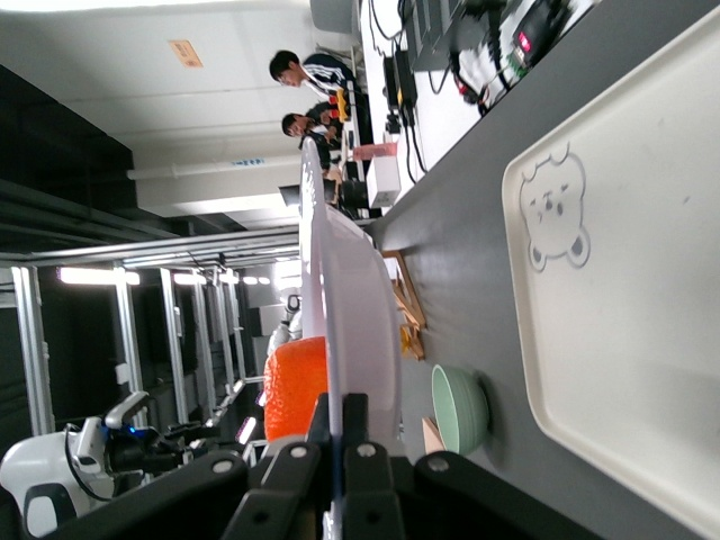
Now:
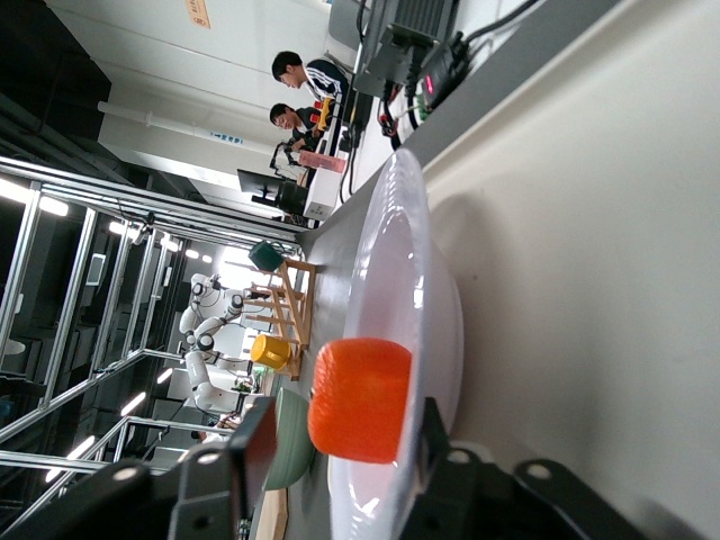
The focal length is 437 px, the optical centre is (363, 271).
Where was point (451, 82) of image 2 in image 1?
[551, 33]
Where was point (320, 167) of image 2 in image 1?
[374, 156]
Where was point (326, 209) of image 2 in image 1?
[392, 194]
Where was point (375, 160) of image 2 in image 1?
[447, 131]
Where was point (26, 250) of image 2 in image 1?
[130, 323]
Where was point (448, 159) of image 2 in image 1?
[600, 105]
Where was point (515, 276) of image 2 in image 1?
out of view
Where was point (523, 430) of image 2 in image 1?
out of view
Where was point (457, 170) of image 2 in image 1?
[612, 112]
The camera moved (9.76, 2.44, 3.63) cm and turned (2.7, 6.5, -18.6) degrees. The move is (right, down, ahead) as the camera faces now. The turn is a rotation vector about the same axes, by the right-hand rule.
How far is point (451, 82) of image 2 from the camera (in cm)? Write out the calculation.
In image 1: (551, 33)
Lens distortion: small
With the camera's turn undone = (551, 33) rotated by (-2.7, -6.5, 18.6) degrees = (550, 128)
Parallax in x = 550 - 451 = 99 px
Pixels from centre = 550 - 363 = 187 px
Depth = (focal length · move right - pixels from centre · move ahead) / parallax = (437 · 9.76 - 187 · 3.63) / 99 = (4265.12 - 678.81) / 99 = 3586.31 / 99 = 36.2 cm
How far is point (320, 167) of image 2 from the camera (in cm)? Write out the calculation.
In image 1: (374, 156)
Lens distortion: small
With the camera's turn undone = (374, 156) rotated by (-2.7, -6.5, 18.6) degrees = (358, 179)
Parallax in x = 358 - 320 = 38 px
Pixels from centre = 358 - 363 = -5 px
Depth = (focal length · move right - pixels from centre · move ahead) / parallax = (437 · 9.76 - (-5) · 3.63) / 38 = (4265.12 - (-18.15)) / 38 = 4283.27 / 38 = 112.7 cm
